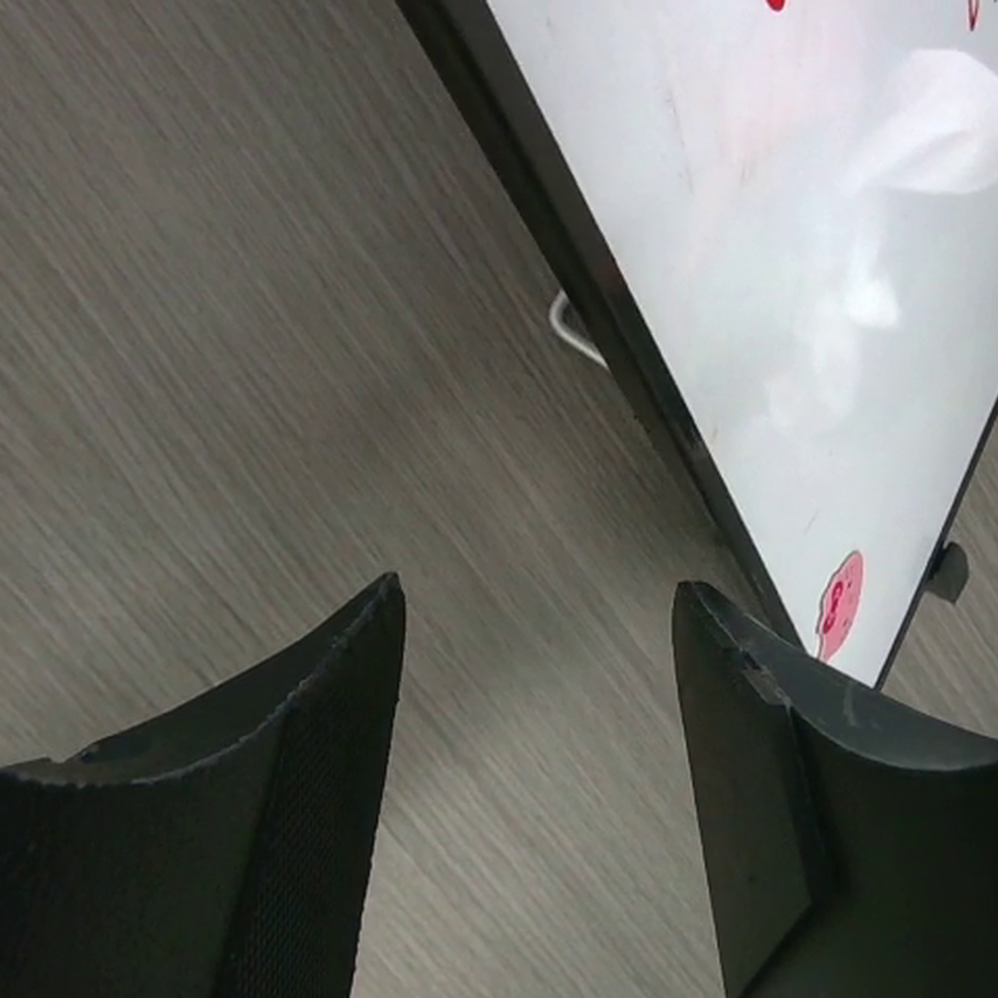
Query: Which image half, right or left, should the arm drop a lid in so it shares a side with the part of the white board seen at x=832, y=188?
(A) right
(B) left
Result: (A) right
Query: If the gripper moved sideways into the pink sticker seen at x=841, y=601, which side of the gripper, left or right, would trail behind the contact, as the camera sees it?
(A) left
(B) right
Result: (A) left
